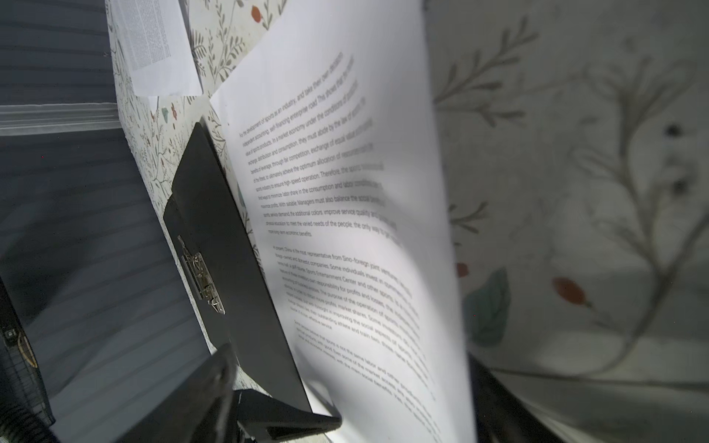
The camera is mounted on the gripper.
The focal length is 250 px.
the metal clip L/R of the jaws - Left
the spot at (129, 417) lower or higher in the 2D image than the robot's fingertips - Lower
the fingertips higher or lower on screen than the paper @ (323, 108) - Lower
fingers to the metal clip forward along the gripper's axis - 0.271 m
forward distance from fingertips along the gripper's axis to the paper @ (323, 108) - 0.063 m
